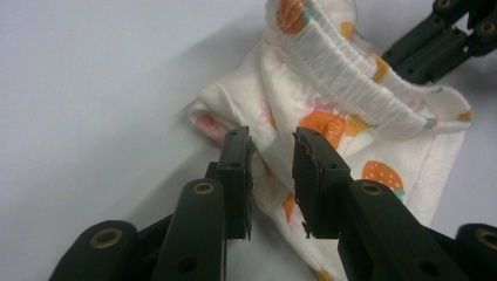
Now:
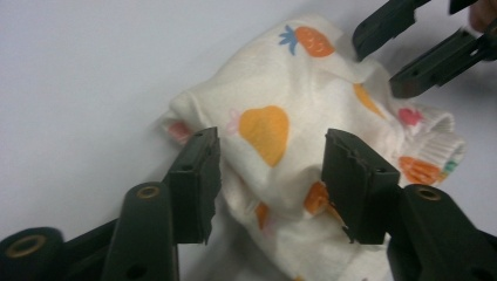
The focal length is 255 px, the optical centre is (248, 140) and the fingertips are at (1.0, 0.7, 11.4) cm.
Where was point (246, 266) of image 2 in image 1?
[276, 258]
